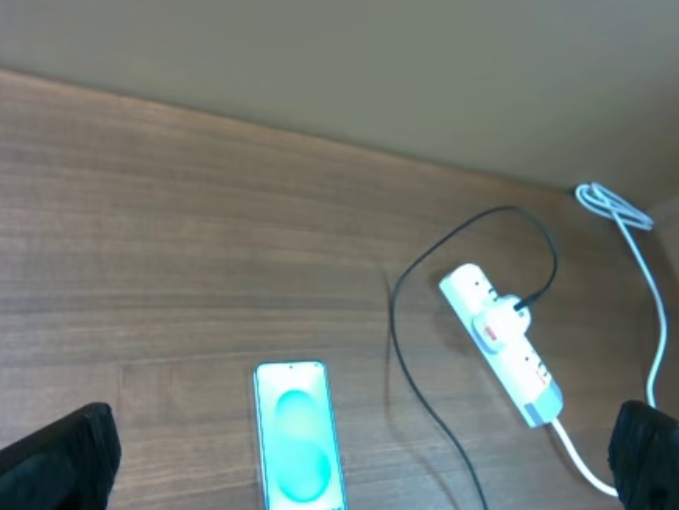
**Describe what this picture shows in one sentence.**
A brown wood-grain surface against a pale wall holds a white power strip with a plug and black cable in it and a pale, phone-like rectangular object, with dark gripper fingers at the lower edges.

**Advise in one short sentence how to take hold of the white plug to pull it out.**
Grip the plug by its body rather than pulling on the black cable, and hold the power strip steady.

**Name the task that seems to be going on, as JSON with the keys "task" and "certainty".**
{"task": "possibly plugging in, unplugging or charging a device", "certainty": "low"}

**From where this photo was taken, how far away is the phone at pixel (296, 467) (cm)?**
The phone at pixel (296, 467) has a depth from the camera of 43.5 centimetres.

